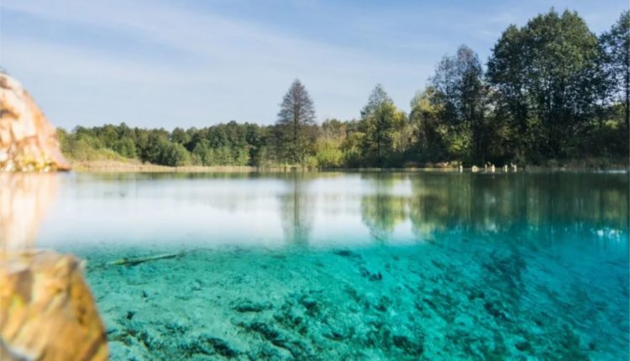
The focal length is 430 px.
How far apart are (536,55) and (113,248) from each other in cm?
3404

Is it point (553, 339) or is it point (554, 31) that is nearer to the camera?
point (553, 339)

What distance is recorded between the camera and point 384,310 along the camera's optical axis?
4.91 meters

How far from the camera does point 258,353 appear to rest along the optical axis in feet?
12.7

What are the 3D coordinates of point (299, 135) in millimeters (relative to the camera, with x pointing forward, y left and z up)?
(57469, 2090, 6044)

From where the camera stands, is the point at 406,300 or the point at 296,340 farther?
the point at 406,300

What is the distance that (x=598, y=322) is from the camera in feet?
16.4

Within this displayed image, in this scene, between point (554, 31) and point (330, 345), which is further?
point (554, 31)

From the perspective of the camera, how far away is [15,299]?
6.18 feet

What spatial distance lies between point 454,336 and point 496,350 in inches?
16.0

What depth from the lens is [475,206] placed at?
1221 cm

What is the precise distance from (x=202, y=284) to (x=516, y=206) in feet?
32.2

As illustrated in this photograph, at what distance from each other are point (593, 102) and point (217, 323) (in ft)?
116

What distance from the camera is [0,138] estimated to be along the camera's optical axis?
87.1 ft

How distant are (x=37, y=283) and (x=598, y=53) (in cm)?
3744

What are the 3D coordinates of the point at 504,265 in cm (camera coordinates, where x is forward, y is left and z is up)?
(676, -300, -135)

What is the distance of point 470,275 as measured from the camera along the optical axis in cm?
618

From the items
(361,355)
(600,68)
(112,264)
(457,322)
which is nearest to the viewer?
(361,355)

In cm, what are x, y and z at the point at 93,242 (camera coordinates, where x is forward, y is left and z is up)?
(694, 360, -100)

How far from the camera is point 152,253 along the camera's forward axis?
634cm

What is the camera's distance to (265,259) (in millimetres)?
6270

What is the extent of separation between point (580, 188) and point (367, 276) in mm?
13923

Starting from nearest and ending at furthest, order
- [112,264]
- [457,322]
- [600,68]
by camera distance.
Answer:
[457,322] → [112,264] → [600,68]
